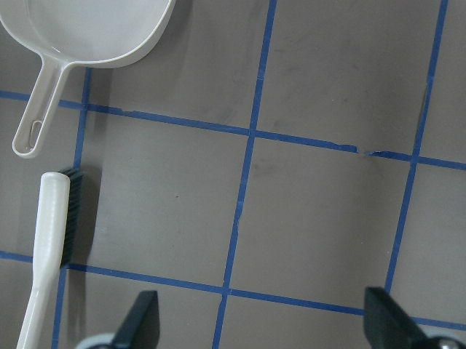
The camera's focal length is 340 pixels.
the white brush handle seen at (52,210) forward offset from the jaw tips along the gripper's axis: 0.283m
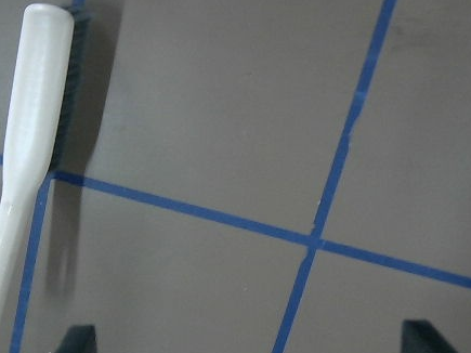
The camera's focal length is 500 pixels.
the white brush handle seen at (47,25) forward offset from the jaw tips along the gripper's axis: 0.219m
